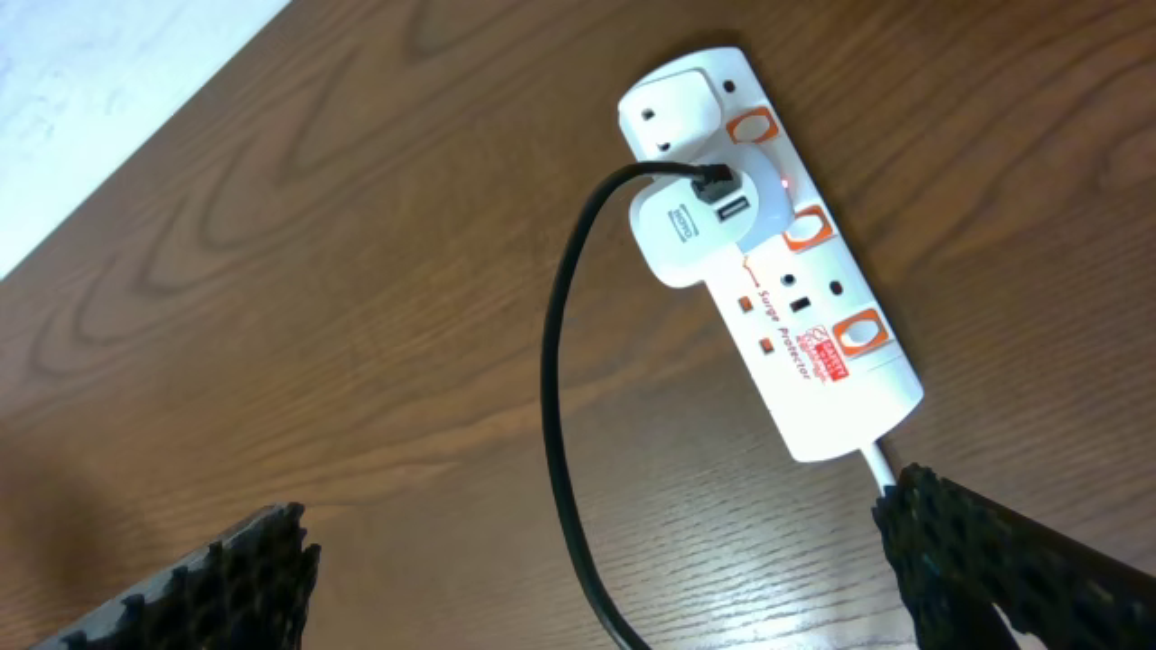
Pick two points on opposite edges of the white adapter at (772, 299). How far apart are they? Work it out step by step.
True size ≈ 20.4 cm
Edge pixels: (650, 75), (855, 450)
Apparent size = √((855 − 650)² + (450 − 75)²) = 427 px
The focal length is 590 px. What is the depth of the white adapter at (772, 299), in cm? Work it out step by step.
Depth = focal length × true size / apparent size = 590 × 20.4 / 427 = 28.2 cm
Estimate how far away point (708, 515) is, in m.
0.321
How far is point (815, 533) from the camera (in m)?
0.300
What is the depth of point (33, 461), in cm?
58.4
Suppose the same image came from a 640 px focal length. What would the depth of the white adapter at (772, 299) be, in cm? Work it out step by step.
Depth = focal length × true size / apparent size = 640 × 20.4 / 427 = 30.6 cm
